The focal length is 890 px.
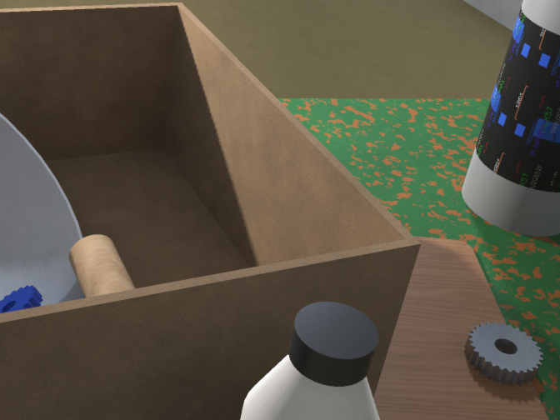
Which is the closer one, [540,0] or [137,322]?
[137,322]

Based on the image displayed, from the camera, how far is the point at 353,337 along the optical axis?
0.311m

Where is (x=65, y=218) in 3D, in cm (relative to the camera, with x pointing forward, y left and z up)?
(54.7, 13.3, -0.5)

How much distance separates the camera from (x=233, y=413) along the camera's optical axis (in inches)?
17.05

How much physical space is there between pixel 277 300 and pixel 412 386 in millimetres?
155

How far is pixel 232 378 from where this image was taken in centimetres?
41.7

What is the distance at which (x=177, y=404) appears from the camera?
1.343 feet

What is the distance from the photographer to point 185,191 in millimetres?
647

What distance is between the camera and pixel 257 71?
9.518 ft

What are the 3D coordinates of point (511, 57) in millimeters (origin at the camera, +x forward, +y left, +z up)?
(645, -165, 109)

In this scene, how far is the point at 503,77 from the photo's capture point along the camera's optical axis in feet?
2.151

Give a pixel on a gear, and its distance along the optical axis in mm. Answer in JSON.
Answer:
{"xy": [503, 353], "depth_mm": 541}

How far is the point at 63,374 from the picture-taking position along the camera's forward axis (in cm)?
36.5

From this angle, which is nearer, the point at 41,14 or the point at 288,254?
the point at 288,254

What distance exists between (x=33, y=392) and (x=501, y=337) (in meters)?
0.304

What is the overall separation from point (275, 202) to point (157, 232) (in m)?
0.102

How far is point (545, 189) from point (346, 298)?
0.294 metres

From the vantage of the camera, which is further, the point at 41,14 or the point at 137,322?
the point at 41,14
